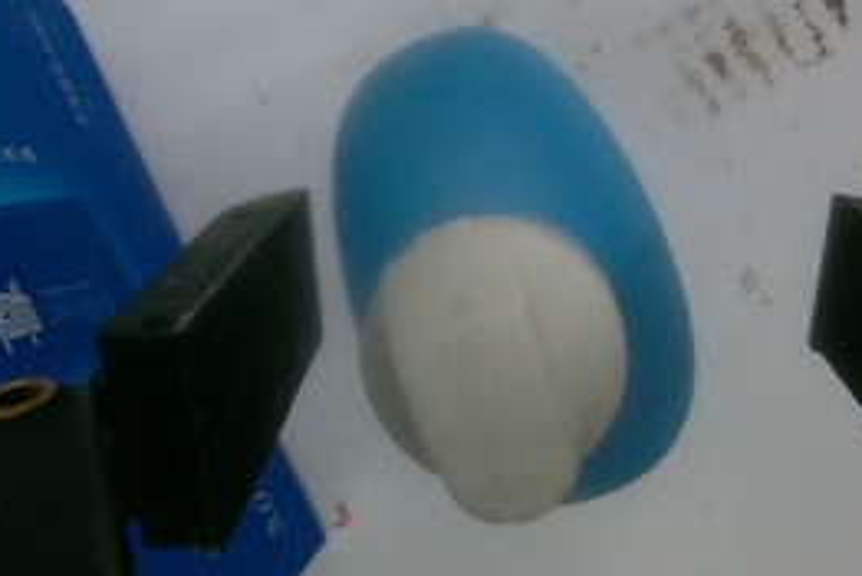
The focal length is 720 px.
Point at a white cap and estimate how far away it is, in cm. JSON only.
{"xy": [495, 353], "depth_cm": 7.7}
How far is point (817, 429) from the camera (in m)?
0.265
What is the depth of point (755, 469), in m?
0.269
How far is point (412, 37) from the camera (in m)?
0.272
